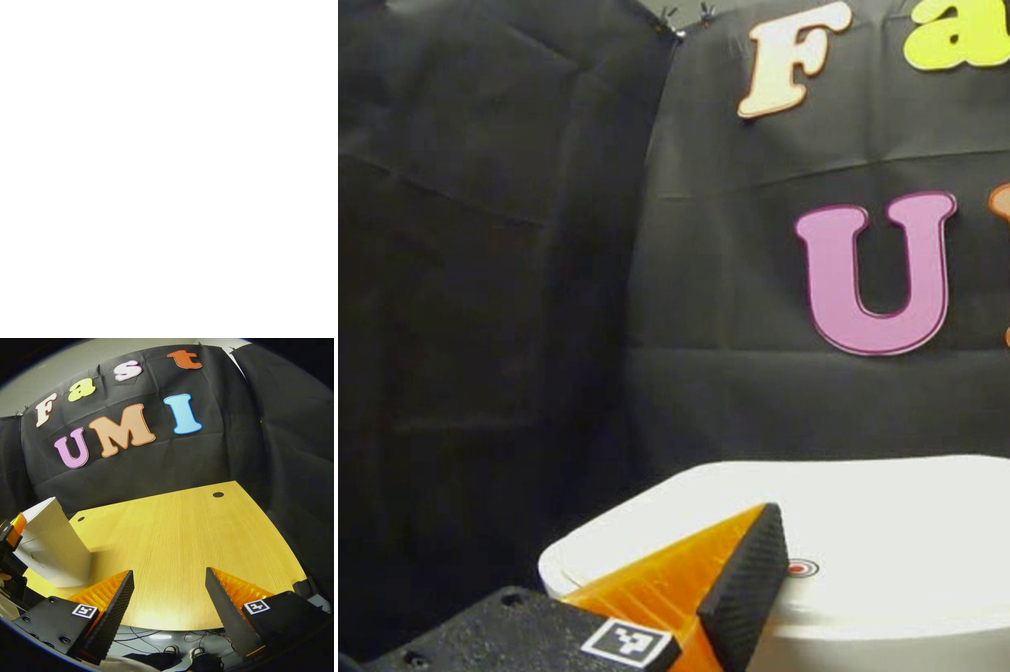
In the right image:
Range to the spot at 664,99 (centimeters)? Roughly is fine. The spot at 664,99 sits about 121 centimeters away.
checking depth order, the spot at 687,447 or the spot at 950,217 nearer the camera? It looks like the spot at 950,217 is nearer.
How much more remote from the camera is the spot at 773,127 than the spot at 929,211 (centimeters)? Roughly is fine. That's about 22 centimeters.
